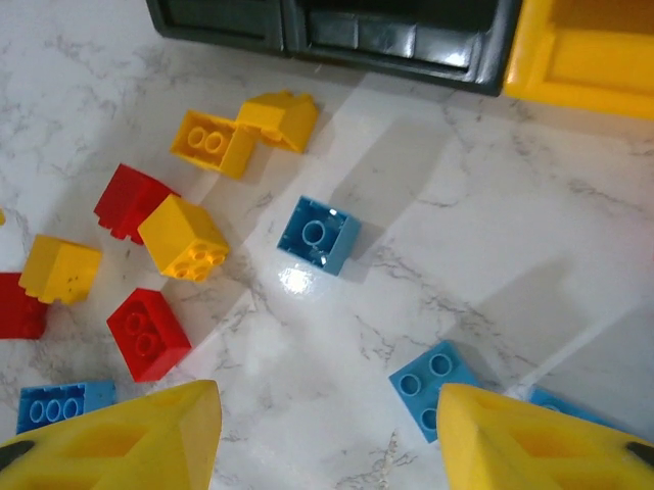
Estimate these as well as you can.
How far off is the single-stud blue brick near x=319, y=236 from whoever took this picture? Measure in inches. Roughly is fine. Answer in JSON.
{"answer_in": 9}
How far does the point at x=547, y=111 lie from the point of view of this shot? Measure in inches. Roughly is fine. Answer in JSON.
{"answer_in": 8}
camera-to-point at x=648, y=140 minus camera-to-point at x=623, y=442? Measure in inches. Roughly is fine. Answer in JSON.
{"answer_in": 4}
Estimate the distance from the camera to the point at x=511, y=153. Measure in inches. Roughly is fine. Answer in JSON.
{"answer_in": 8}
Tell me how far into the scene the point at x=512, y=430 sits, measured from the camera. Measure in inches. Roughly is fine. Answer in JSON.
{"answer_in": 3}
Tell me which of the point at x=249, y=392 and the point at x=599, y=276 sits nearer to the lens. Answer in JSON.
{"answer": "point at x=599, y=276"}
